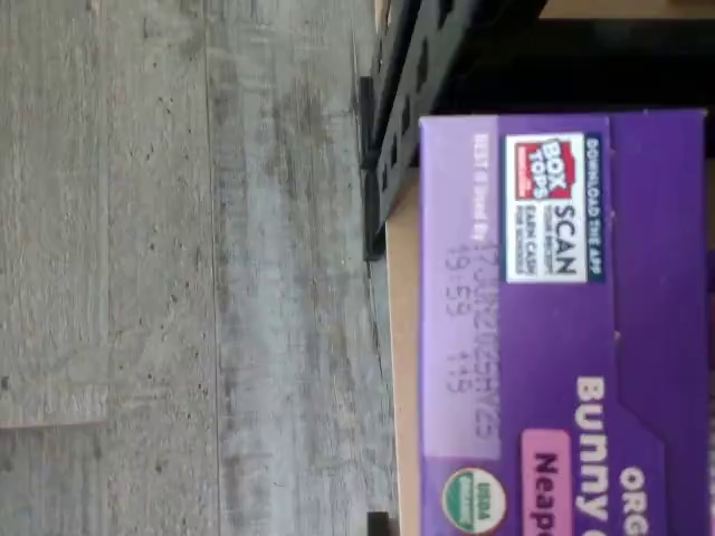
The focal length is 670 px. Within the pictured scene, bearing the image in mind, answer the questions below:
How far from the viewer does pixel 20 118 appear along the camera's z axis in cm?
38.0

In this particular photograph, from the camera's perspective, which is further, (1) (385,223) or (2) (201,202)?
(2) (201,202)

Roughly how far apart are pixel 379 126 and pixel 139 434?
20.5 centimetres

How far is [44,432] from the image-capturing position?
1.169 feet

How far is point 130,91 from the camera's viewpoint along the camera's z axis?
0.388m

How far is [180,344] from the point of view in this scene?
36.9 centimetres

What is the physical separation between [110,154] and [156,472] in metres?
0.177

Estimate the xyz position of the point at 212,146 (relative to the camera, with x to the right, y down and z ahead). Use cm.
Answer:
(-8.9, -7.6, 38.8)

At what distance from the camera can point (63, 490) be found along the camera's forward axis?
35.3cm

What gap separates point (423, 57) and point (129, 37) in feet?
0.873

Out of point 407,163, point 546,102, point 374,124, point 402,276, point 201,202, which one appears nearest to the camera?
point 407,163

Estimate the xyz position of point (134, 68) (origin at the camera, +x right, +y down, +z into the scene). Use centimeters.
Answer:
(-13.4, -12.1, 39.0)

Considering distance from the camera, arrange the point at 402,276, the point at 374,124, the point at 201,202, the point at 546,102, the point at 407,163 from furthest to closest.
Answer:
the point at 201,202
the point at 374,124
the point at 402,276
the point at 546,102
the point at 407,163

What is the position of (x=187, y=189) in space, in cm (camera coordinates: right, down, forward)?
(-10.2, -5.1, 38.3)

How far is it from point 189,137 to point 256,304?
10.3 cm

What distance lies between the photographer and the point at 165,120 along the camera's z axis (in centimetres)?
38.7

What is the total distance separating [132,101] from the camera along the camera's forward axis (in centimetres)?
38.7

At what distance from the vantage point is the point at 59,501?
0.352 metres

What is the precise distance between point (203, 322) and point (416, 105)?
0.211m

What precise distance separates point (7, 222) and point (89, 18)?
127 mm

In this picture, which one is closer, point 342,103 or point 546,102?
point 546,102

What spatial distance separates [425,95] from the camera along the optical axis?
189 mm
